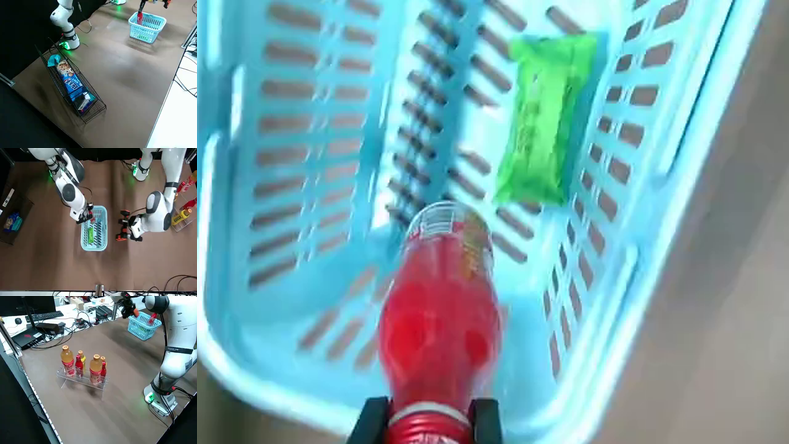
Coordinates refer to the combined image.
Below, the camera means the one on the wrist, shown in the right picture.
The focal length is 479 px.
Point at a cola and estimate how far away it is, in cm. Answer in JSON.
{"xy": [436, 314], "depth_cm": 16.6}
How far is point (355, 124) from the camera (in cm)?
36.1
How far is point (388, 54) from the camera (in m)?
0.367
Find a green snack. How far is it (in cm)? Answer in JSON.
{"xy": [547, 115], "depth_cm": 33.0}
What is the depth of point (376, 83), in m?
0.368
